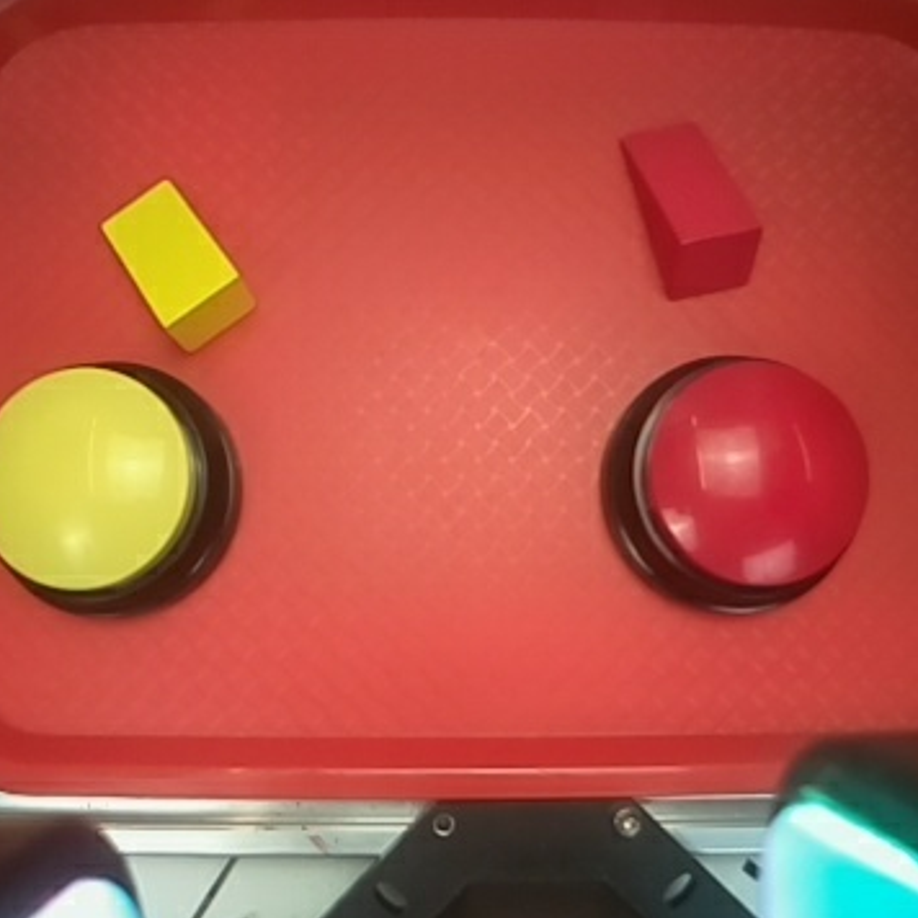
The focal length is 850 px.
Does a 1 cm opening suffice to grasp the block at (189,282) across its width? no
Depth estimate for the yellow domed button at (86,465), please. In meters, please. Approximately 0.258 m.
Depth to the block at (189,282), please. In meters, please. Somewhere near 0.278 m.
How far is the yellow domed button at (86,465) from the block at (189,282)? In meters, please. roughly 0.071 m
